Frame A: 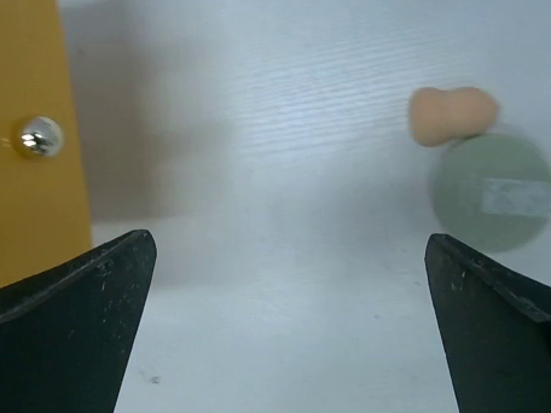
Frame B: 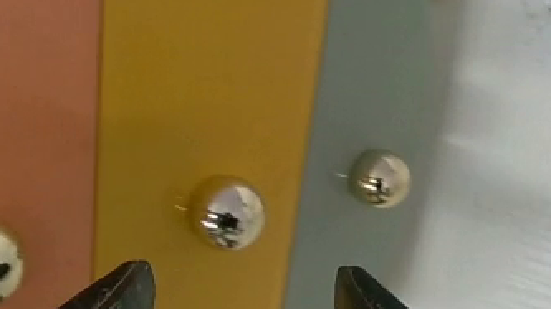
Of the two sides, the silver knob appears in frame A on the left.
